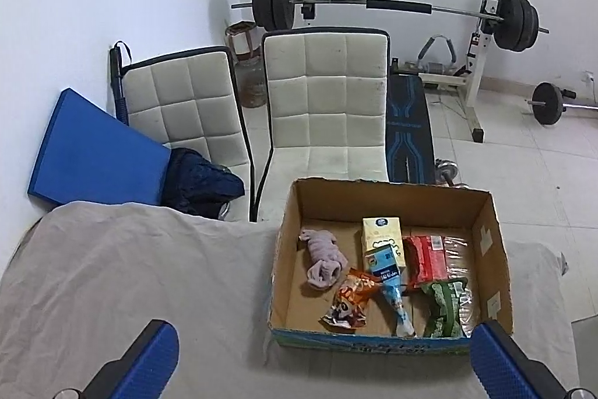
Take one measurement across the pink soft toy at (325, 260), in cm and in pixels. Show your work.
Real size ≈ 9.7 cm
Opposite edges: (319, 229), (330, 287)
Size in pixels = √((330 − 319)² + (287 − 229)²) = 59 px
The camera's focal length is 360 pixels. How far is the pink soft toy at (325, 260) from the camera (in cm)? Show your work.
Depth = focal length × real size / size in pixels = 360 × 9.7 / 59 = 59.2 cm
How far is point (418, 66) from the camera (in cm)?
201.5
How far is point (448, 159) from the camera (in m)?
1.747
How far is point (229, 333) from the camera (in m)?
0.526
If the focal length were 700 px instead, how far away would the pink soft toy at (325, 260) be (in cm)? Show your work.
Depth = focal length × real size / size in pixels = 700 × 9.7 / 59 = 115.1 cm
